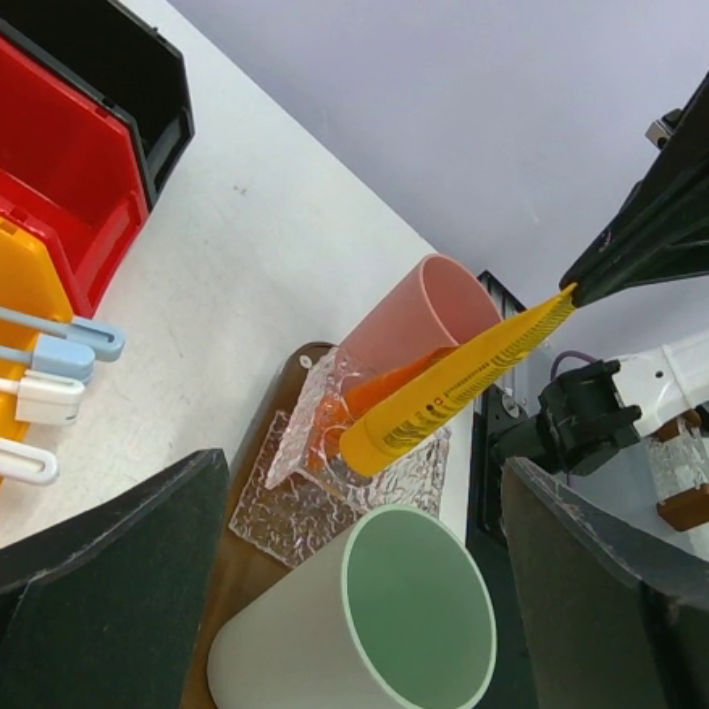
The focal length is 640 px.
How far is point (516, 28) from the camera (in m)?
0.66
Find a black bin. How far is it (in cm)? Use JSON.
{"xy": [89, 41], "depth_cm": 45.1}
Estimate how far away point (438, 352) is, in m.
0.33
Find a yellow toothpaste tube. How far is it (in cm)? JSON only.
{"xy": [394, 427], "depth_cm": 31.3}
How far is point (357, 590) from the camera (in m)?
0.32
